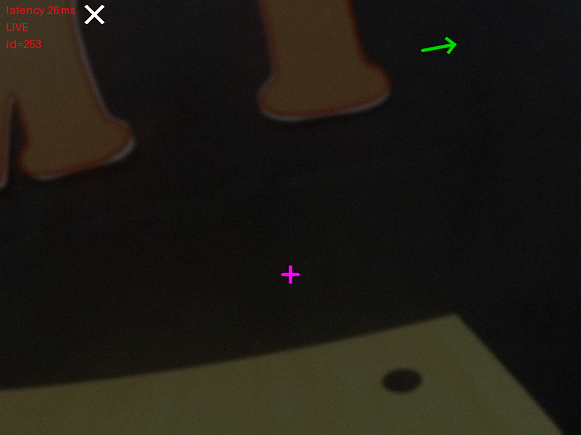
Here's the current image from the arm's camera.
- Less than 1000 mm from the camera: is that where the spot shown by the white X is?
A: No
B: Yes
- B
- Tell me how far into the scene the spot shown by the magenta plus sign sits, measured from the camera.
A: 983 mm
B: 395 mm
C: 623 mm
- C
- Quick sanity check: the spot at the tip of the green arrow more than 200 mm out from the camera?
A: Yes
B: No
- A
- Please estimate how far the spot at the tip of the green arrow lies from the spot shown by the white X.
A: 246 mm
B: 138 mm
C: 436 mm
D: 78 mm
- C
